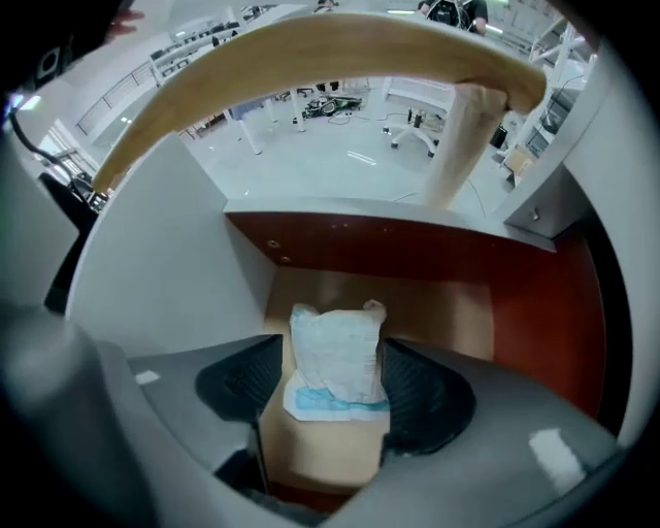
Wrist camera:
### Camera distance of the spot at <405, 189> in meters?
0.806

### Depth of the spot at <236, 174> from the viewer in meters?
0.998

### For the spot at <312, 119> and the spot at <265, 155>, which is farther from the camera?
spot at <312, 119>

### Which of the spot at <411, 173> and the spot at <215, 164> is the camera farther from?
spot at <215, 164>

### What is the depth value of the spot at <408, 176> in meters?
0.844

